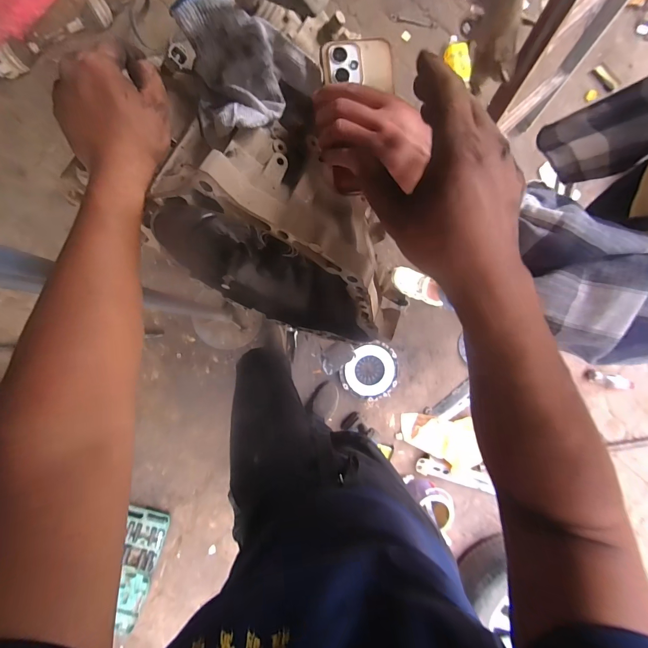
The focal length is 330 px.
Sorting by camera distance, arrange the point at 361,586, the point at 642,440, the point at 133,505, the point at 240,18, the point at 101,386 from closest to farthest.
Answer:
the point at 101,386 < the point at 361,586 < the point at 240,18 < the point at 133,505 < the point at 642,440

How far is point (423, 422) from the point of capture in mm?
1443

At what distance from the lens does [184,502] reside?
138.2cm

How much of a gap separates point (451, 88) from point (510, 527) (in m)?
0.370

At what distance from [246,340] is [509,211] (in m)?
1.256

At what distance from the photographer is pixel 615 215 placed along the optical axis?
591 mm

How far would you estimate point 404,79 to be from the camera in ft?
4.847

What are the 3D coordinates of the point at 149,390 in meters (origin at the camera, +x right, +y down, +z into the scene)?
(-0.713, 0.272, 1.343)

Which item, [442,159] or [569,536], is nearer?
[442,159]

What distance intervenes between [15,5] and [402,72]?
61.29 inches

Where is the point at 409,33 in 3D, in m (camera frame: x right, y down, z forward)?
(0.353, -1.193, 1.353)

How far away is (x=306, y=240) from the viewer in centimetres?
30.4

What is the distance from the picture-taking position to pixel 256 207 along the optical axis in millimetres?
290

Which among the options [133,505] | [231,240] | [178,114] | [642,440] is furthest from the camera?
[642,440]

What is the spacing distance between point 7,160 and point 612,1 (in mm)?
2169

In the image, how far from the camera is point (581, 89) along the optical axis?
1.364 m

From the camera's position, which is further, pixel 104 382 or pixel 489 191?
pixel 104 382

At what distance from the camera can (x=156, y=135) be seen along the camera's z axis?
33.1cm

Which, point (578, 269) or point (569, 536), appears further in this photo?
point (578, 269)

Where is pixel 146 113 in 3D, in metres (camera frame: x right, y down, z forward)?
(-0.171, -0.203, 0.317)

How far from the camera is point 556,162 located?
0.695 metres

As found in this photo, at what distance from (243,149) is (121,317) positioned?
0.194 meters

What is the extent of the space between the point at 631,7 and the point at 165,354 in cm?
237.0
